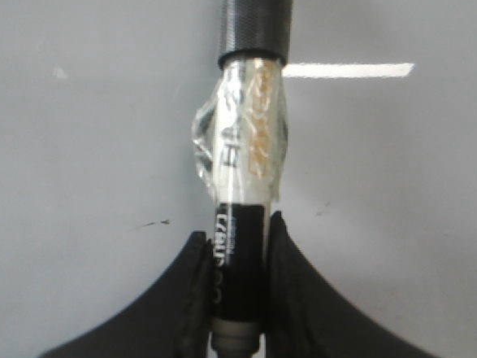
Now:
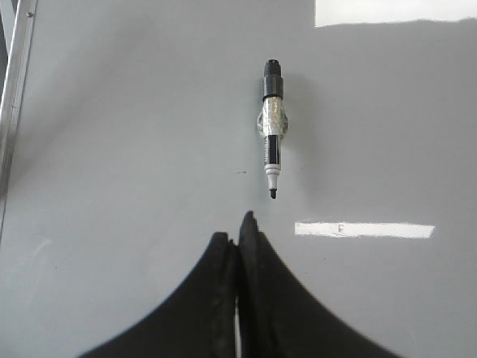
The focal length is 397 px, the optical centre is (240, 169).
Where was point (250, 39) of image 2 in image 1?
out of view
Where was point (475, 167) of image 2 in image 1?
out of view
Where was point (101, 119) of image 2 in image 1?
out of view
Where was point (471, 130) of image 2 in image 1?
out of view
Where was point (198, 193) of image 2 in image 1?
[58, 284]
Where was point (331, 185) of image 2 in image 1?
[392, 272]
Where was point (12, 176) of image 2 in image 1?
out of view
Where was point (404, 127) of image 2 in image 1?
out of view
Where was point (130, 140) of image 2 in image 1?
out of view
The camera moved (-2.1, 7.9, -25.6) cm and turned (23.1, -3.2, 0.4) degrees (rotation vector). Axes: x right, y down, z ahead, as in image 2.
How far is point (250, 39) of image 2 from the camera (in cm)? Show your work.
Match in image 1: out of view, so can't triangulate
Depth by eye ≈ 41.9 cm
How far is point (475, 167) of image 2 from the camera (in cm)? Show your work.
Match in image 1: out of view, so can't triangulate
Depth by eye ≈ 37.4 cm
